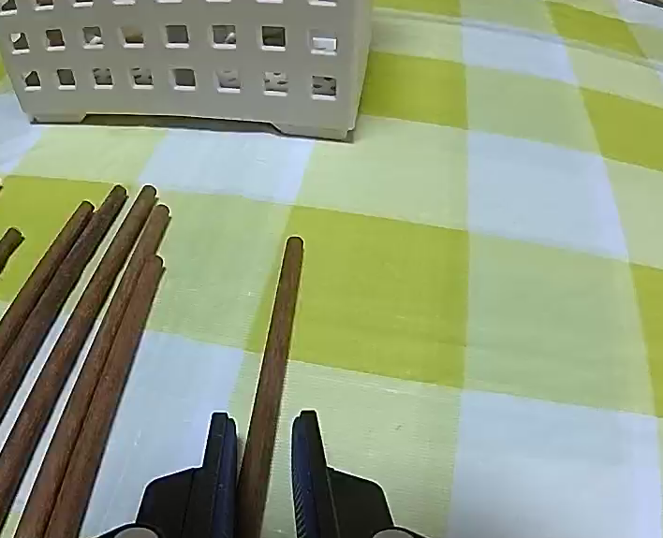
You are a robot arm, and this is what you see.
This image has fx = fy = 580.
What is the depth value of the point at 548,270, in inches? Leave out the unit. 6.8
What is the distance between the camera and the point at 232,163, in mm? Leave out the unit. 201
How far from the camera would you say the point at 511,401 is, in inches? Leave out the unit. 5.6
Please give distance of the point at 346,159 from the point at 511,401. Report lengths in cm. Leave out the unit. 10.4
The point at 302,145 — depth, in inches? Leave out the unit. 8.2
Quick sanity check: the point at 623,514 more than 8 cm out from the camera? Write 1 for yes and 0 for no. 1
